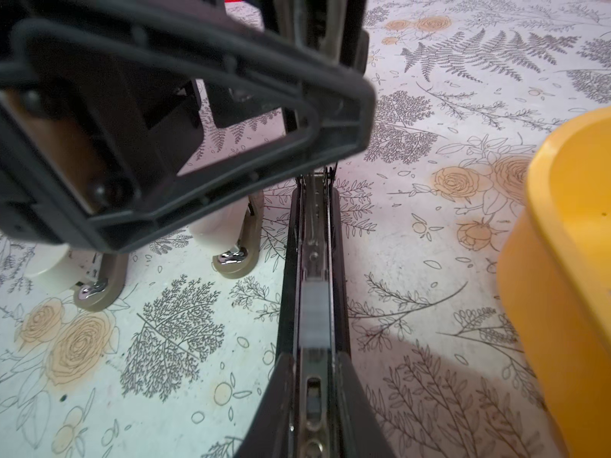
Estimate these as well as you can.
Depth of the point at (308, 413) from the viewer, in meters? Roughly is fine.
0.07 m
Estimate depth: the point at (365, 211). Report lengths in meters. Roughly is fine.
0.17 m
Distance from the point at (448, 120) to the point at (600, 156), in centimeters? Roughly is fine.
11 cm
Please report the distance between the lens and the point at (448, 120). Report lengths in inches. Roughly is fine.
8 in
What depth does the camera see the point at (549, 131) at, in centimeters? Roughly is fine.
17 cm
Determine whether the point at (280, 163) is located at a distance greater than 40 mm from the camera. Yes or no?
yes
